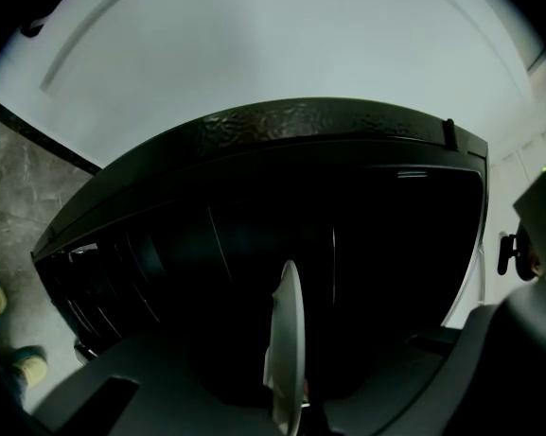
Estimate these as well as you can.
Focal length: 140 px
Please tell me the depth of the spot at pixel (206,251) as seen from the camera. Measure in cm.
About 32 cm.
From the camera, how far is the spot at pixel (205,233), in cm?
Approximately 31 cm.
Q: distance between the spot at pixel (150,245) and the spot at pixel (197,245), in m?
roughly 0.17 m
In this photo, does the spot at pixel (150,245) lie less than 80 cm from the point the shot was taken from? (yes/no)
Yes.
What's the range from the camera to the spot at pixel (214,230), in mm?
The camera is 305 mm from the spot at pixel (214,230).
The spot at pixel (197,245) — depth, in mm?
About 319 mm.
